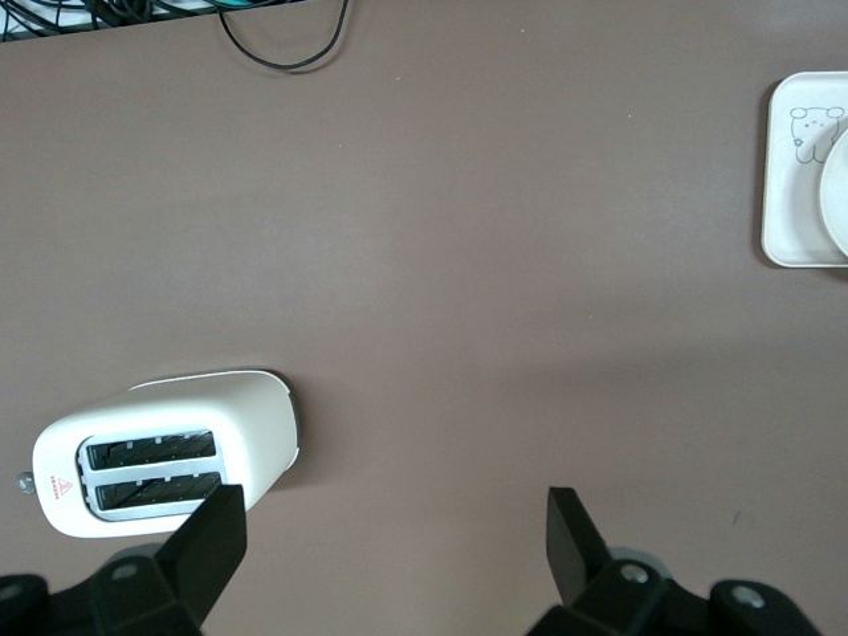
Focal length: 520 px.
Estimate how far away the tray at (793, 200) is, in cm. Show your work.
True size ≈ 22.2 cm
Opposite edges: (804, 73), (804, 266)
Size in the image = 266 - 73 = 193 px
Depth = focal length · true size / size in the image = 520 · 22.2 / 193 = 59.8 cm
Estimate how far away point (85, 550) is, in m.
0.659
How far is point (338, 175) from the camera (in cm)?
61.6
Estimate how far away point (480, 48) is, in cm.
60.2
